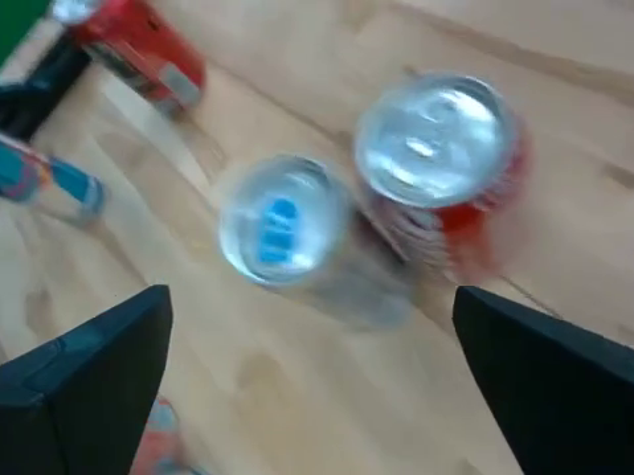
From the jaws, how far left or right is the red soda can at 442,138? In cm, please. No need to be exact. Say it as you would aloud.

five centimetres to the right

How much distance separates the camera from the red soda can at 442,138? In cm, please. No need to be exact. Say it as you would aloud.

sixteen centimetres

